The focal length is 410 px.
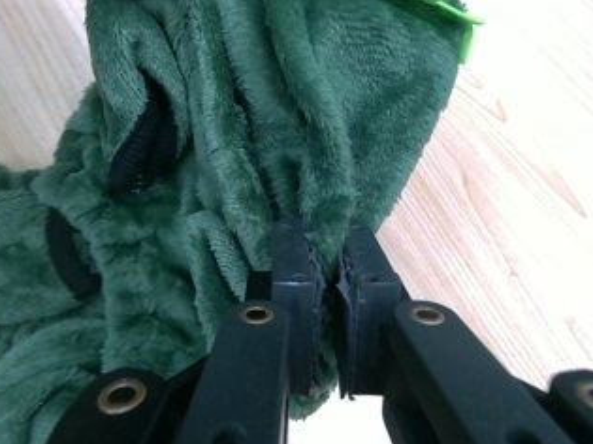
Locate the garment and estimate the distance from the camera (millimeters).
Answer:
[241,121], 111 millimeters

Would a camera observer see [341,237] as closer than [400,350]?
No

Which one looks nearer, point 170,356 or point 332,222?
point 332,222

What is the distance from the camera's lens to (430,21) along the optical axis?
0.368 ft

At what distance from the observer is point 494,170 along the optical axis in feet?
0.780

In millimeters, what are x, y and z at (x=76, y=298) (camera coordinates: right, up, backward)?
(-82, -28, -149)

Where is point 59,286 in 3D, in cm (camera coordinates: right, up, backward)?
(-8.8, -2.4, -14.8)

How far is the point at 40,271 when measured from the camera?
0.147 metres

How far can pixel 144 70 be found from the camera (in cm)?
11.9

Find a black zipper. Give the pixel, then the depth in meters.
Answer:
(138, 140), 0.131 meters

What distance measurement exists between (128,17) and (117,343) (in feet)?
0.321

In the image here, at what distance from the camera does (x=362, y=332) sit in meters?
0.078

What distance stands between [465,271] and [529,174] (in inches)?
3.04

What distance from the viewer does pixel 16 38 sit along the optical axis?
21.4cm

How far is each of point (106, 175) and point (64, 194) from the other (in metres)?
0.016

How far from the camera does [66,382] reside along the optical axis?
12.9 cm

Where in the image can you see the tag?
(467, 40)

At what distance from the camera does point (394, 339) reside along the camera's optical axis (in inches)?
2.76

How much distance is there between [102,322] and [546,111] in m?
0.274
